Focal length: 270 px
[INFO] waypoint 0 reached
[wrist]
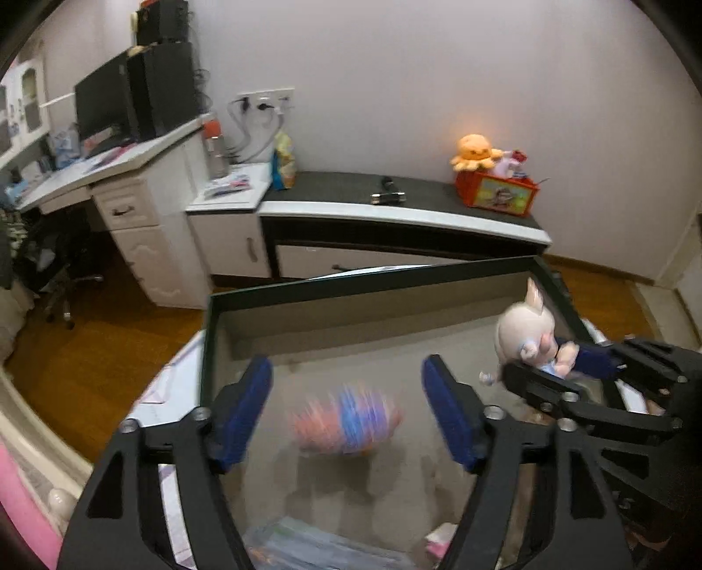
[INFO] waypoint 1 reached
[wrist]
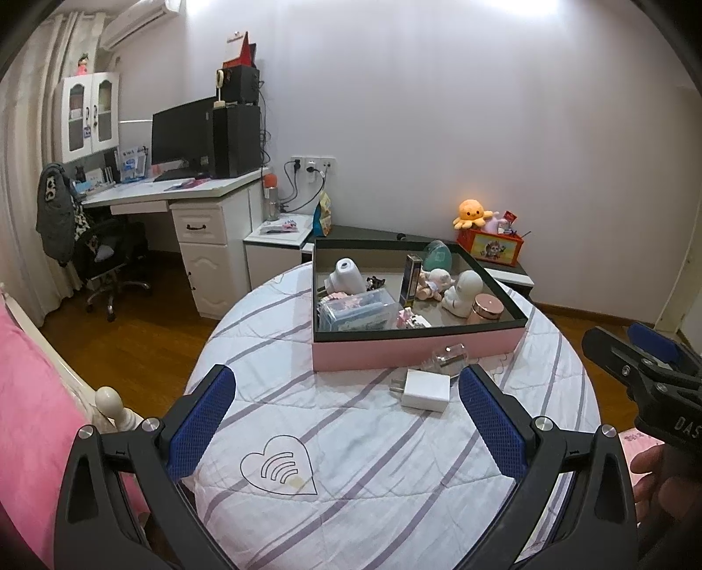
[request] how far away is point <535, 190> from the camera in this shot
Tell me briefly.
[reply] Point <535, 190> appears at a camera distance of 120.2 cm.
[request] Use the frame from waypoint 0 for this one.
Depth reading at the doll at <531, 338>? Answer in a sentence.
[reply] Measured from the camera, the doll at <531, 338> is 11.2 cm away.
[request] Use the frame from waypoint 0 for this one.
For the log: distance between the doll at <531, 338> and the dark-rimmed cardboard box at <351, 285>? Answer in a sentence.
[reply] The doll at <531, 338> and the dark-rimmed cardboard box at <351, 285> are 12.0 cm apart.
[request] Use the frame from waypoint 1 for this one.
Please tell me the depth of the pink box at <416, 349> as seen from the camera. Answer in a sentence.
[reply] Looking through the camera, the pink box at <416, 349> is about 29.3 cm away.
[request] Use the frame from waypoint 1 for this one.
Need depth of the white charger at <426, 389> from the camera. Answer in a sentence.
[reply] The camera depth at the white charger at <426, 389> is 25.8 cm.
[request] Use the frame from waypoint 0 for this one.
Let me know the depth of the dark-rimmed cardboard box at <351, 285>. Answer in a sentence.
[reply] The dark-rimmed cardboard box at <351, 285> lies at roughly 18.6 cm from the camera.
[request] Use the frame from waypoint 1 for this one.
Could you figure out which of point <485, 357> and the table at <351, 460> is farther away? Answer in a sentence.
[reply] Between point <485, 357> and the table at <351, 460>, the object deeper in the scene is point <485, 357>.
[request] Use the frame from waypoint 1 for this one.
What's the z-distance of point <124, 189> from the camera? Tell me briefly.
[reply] Point <124, 189> sits 123.1 cm from the camera.
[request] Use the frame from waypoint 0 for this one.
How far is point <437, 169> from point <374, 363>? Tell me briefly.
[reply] distance from point <437, 169> to point <374, 363> is roughly 114.3 cm
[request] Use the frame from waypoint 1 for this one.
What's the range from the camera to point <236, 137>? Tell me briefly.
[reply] The distance from the camera to point <236, 137> is 105.7 cm.
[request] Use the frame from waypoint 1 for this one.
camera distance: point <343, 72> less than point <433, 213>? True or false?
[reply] true
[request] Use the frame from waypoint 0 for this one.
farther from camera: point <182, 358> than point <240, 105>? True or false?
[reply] false
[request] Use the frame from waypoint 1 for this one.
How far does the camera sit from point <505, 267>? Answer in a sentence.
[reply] Seen from the camera, point <505, 267> lies at a depth of 124.4 cm.
